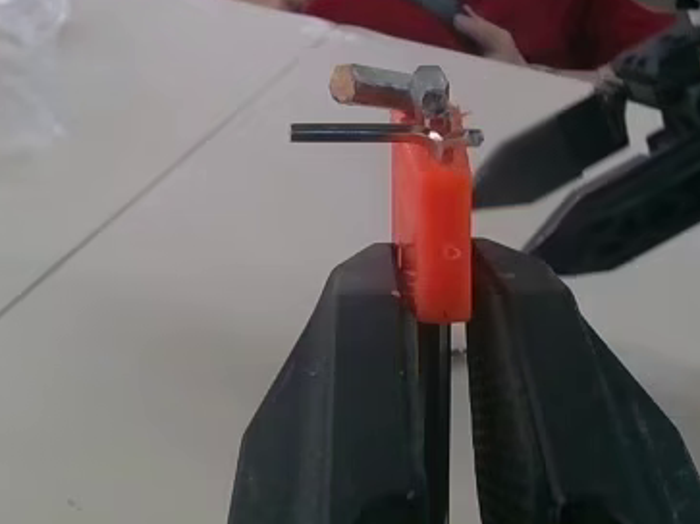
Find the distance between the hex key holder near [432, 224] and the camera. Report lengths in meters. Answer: 0.081 m
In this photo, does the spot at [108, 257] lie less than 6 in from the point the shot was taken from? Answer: No
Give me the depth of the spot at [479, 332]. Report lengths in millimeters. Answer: 82 mm
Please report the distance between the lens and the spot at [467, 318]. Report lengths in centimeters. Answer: 8.2 cm
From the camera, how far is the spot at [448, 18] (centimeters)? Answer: 80.7 cm
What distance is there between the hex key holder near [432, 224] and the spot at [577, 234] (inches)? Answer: 6.1 in
